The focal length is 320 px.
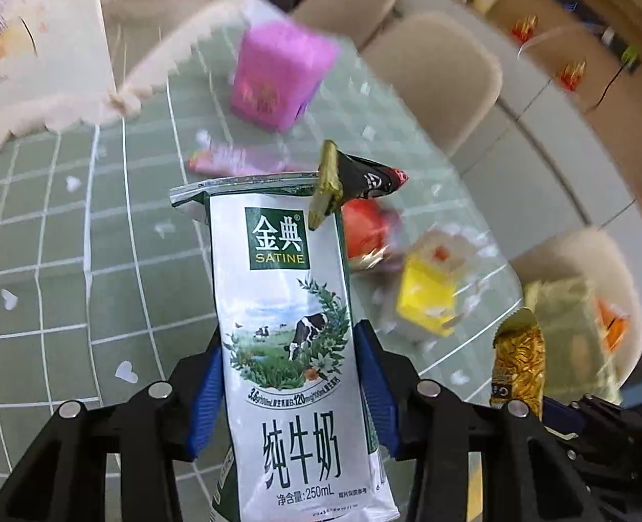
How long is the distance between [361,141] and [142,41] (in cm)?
31.9

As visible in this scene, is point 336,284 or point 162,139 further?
point 162,139

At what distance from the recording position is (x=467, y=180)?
0.99 m

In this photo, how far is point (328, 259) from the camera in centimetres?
12.3

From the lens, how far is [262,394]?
10.0 centimetres

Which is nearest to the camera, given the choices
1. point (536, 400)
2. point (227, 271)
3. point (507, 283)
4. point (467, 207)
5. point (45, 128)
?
point (227, 271)

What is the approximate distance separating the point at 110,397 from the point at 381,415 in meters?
0.17

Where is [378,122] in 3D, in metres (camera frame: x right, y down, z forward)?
(0.078, -0.180, 0.379)

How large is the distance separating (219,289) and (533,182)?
39.86 inches

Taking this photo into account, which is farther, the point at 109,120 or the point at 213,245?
the point at 109,120

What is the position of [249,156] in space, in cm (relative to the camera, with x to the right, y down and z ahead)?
(-6.4, -9.5, 27.0)

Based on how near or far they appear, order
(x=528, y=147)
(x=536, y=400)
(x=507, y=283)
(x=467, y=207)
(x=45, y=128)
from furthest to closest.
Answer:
(x=528, y=147), (x=467, y=207), (x=507, y=283), (x=45, y=128), (x=536, y=400)

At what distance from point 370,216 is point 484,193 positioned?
2.962 feet

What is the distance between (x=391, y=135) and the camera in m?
0.38

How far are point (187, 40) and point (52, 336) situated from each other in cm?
38.5

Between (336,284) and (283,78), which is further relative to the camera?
(283,78)

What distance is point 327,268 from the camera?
0.400 feet

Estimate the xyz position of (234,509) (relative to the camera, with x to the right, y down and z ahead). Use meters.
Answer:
(-0.029, 0.091, 0.084)

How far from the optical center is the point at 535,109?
0.69m

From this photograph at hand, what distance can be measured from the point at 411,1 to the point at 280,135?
3.398ft

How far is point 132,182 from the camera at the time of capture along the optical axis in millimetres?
214

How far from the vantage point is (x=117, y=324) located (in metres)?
0.17

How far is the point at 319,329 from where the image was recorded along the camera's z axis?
0.368 feet
